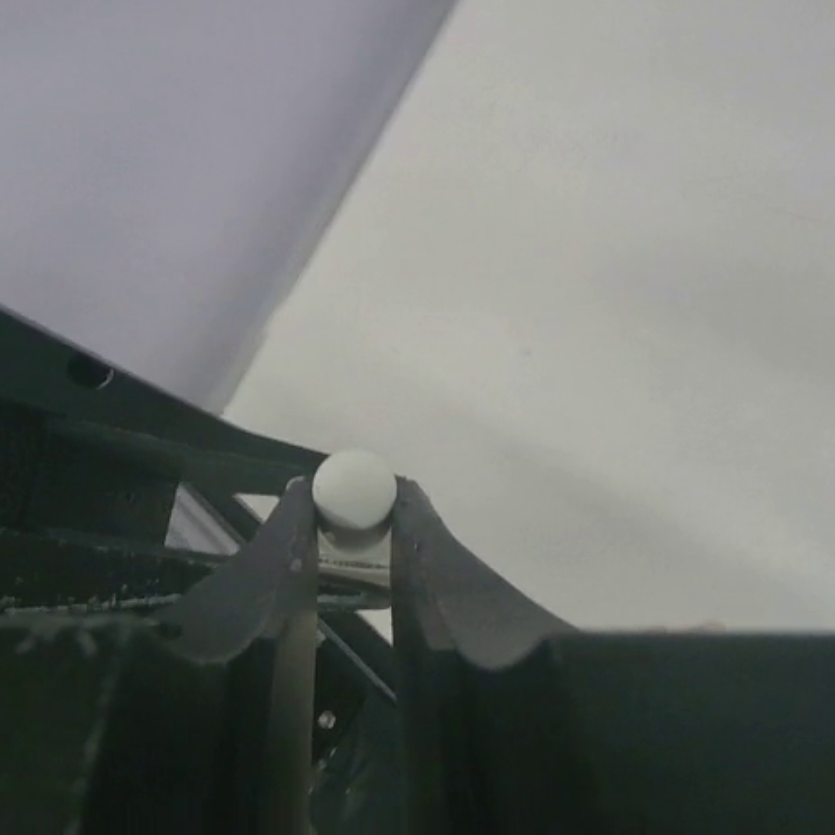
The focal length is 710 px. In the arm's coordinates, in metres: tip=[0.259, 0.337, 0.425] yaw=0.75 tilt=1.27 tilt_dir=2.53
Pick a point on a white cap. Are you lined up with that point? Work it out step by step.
White cap: pixel (354, 489)
Going straight down, the gripper lands at: (698, 600)
Error right in the image ≈ 0.009 m (measured in the arm's xy plane; from this camera angle, the point appears left of the landing spot)
Error up in the image ≈ -0.003 m
Image right, in the arm's axes = (cos(yaw), sin(yaw)) = (cos(0.75), sin(0.75)) = (0.732, 0.682)
Image up, in the arm's axes = (-sin(yaw), cos(yaw)) = (-0.682, 0.732)
Move = error right × image right + error up × image up = 0.009 × (0.732, 0.682) + (-0.003) × (-0.682, 0.732) = (0.009, 0.004) m
Target = tip + move = (0.259, 0.337) + (0.009, 0.004) = (0.268, 0.341) m
Length of the move = √(0.009² + 0.004²) = 0.010 m
Lined up (within 0.02 m)? 0.010 < 0.02, so yes
